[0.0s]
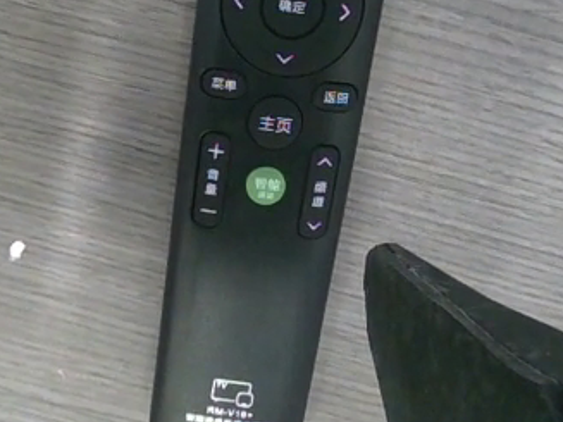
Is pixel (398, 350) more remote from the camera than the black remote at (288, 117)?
No
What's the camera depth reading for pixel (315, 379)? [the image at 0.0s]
20.5 centimetres
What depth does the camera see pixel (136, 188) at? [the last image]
18.1 centimetres
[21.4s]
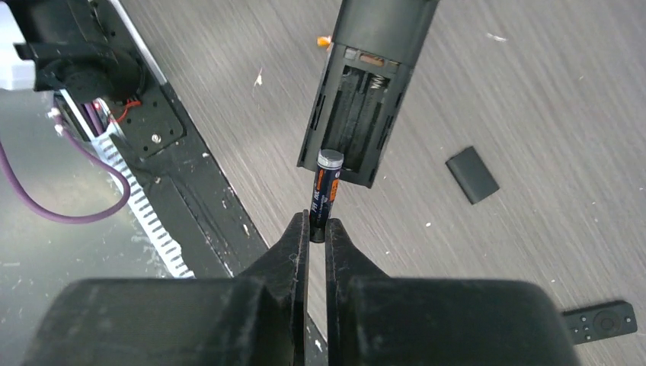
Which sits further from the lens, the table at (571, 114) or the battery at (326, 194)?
The table
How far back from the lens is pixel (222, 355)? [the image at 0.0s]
18.4 centimetres
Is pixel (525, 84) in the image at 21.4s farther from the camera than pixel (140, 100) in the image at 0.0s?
Yes
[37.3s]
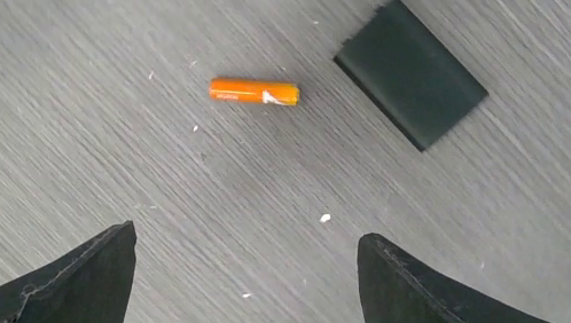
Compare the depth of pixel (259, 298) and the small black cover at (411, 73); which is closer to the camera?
The small black cover at (411, 73)
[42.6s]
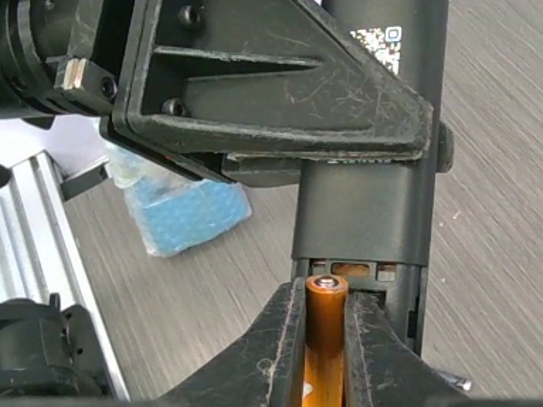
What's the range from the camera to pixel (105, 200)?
66.9 centimetres
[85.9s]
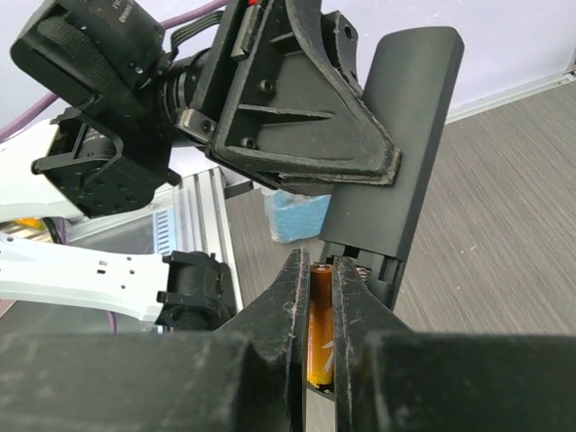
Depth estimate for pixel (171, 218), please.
74.3 centimetres
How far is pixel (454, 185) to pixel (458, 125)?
13.8 centimetres
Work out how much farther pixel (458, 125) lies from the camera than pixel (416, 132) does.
55.3 centimetres
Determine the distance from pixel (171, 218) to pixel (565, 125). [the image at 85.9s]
68.1 centimetres
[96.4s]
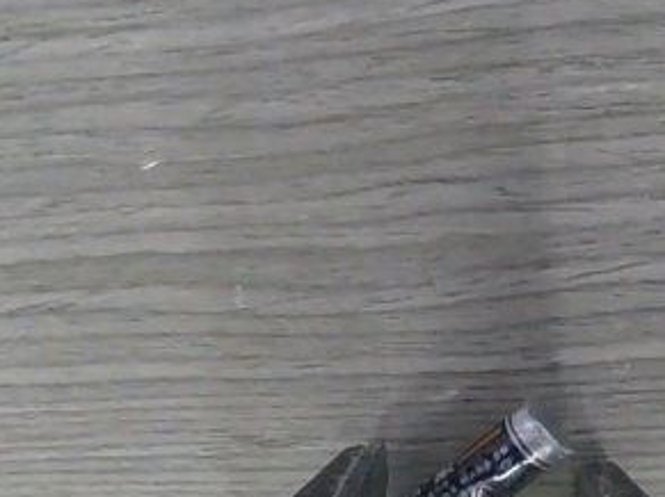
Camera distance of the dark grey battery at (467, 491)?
14.5 centimetres
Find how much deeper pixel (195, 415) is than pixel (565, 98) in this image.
2.7 centimetres
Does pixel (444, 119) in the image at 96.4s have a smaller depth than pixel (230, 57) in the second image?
Yes
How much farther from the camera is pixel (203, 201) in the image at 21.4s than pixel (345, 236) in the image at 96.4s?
27.5 centimetres
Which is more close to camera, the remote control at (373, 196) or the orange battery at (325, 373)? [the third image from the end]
The orange battery
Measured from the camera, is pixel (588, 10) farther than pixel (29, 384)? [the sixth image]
No
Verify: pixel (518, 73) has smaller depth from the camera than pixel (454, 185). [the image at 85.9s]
No
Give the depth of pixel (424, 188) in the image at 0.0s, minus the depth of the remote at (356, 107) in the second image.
3.4 centimetres
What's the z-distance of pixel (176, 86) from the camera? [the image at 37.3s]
24.9 centimetres
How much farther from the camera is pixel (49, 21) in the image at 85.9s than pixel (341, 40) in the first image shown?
6.4 centimetres
